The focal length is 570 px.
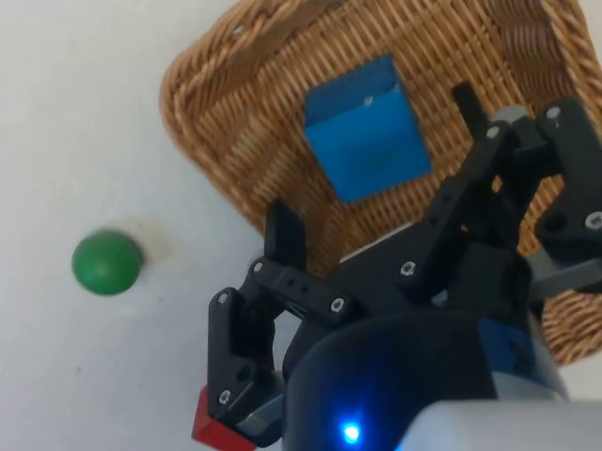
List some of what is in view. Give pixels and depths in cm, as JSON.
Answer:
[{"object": "blue cube", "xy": [366, 128], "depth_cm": 27.3}, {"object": "green ball", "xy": [108, 262], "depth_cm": 37.3}]

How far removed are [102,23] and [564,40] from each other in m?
0.237

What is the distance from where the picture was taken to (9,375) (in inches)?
19.42

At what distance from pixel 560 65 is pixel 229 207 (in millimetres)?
214

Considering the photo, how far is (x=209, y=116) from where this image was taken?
11.83 inches

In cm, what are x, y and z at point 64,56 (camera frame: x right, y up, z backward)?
(-13.6, 10.2, -32.8)

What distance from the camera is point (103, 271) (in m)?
0.373

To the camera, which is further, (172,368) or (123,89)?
(172,368)

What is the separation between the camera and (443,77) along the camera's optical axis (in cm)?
31.7

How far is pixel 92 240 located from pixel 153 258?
49 millimetres

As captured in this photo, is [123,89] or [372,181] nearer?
[372,181]

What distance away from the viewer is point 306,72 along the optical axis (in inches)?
12.41

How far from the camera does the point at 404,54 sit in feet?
1.015

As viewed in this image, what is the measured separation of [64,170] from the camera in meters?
0.372

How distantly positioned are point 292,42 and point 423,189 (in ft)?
0.399

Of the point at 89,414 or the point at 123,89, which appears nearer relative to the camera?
the point at 123,89

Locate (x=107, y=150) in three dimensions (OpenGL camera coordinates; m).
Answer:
(-0.123, 0.054, -0.363)

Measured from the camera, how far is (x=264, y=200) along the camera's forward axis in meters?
0.321
